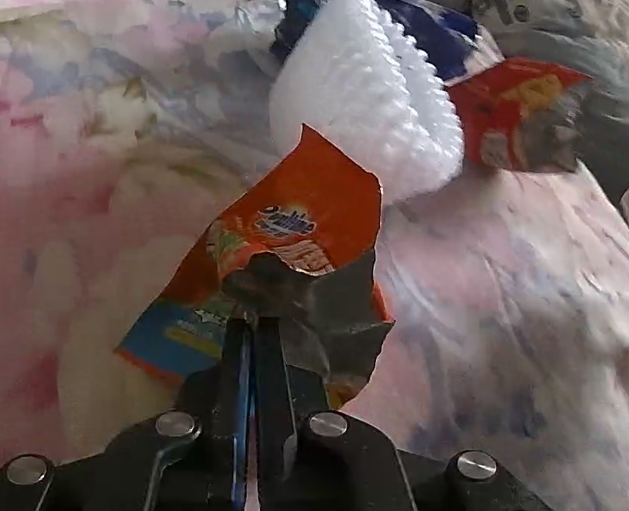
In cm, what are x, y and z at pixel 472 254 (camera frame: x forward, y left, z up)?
(20.1, -6.9, -0.1)

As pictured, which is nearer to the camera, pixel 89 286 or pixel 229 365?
pixel 229 365

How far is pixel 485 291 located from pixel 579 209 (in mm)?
112

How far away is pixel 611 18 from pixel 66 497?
1.926 feet

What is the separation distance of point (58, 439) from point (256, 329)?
65 mm

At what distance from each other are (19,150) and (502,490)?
0.186 metres

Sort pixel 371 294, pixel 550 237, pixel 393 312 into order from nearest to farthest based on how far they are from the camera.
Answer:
pixel 371 294, pixel 393 312, pixel 550 237

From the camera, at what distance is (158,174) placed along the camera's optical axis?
17.2cm

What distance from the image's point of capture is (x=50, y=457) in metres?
0.109

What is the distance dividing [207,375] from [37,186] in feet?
0.350

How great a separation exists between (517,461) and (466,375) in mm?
40

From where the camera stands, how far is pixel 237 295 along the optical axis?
116 millimetres

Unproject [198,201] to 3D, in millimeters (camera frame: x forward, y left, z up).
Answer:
(171, 42, 20)

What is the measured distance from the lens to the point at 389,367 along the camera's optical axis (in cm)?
15.9

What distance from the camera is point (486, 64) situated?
31.5cm

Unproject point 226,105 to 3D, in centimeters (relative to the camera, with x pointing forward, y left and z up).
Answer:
(20.4, 3.9, 6.7)

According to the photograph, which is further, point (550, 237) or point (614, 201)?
point (614, 201)

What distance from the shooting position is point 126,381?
0.128m

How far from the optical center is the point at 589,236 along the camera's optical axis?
0.241 m

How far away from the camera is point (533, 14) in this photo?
383 millimetres

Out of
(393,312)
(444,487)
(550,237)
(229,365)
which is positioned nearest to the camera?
(444,487)

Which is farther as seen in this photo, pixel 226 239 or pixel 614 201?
pixel 614 201

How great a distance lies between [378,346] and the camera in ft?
0.413
